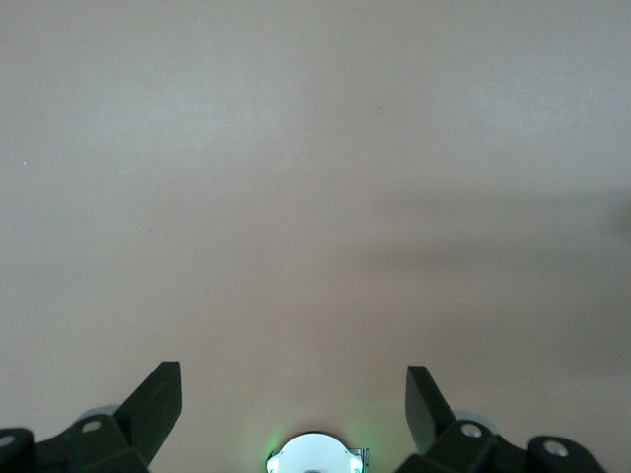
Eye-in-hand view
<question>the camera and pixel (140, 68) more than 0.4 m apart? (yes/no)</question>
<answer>Yes.</answer>
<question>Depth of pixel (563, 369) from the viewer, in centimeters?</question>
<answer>72.2 cm.</answer>
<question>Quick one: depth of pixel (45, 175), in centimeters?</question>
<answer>63.8 cm.</answer>
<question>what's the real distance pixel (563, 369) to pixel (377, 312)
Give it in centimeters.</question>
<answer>37.9 cm.</answer>
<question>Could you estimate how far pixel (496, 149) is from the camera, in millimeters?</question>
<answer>627 mm.</answer>
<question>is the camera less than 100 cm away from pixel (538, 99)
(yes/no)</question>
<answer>Yes.</answer>
